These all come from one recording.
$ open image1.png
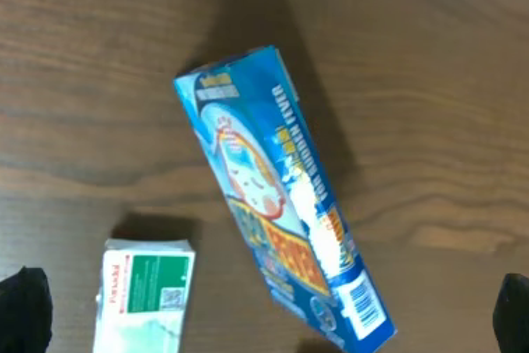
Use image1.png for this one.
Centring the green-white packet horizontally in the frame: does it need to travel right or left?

right

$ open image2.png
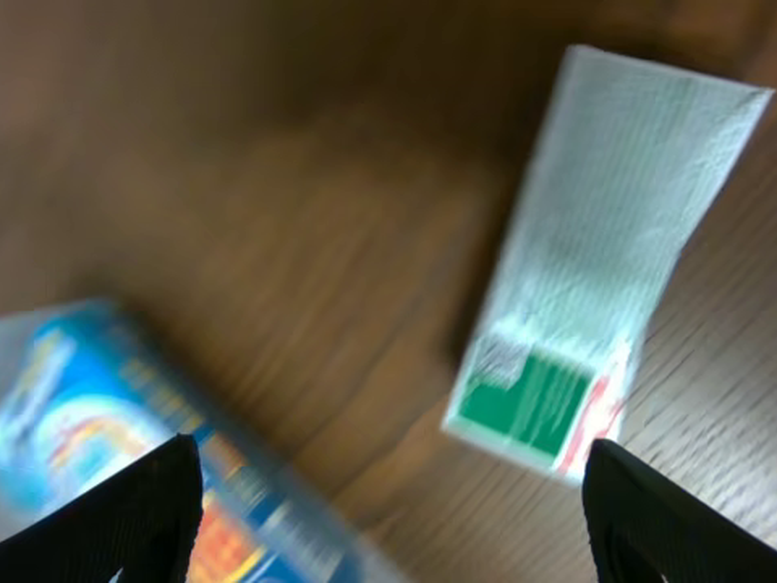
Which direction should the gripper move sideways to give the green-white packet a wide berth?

left

